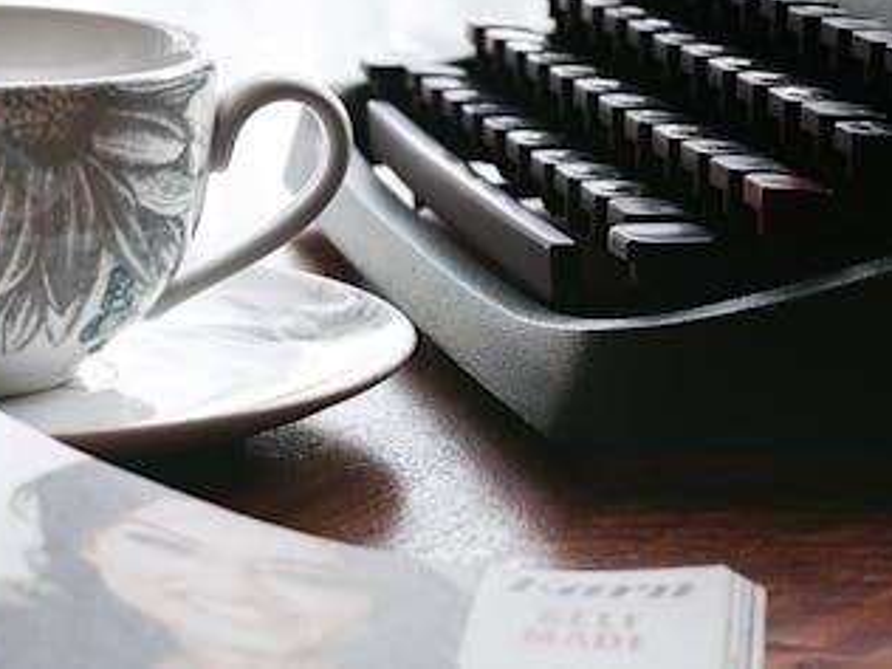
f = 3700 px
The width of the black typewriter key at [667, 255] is 1.4 cm.
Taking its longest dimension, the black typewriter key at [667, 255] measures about 2.3 cm.
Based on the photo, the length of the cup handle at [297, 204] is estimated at 6.1 cm.
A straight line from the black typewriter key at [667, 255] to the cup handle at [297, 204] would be 8.3 cm long.
